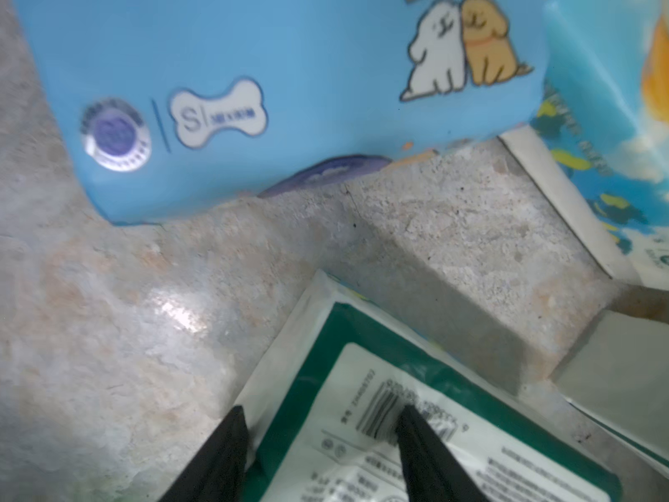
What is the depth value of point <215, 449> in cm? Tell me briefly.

Looks like 7.0 centimetres.

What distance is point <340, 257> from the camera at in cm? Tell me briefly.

14.1 centimetres from the camera.

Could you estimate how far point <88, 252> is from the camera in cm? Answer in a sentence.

The depth is 12.1 centimetres.

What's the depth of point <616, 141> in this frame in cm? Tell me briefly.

Estimated at 10.4 centimetres.

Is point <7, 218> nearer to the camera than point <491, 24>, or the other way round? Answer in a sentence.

That's point <491, 24>.

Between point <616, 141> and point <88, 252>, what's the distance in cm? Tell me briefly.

Roughly 21.3 centimetres.

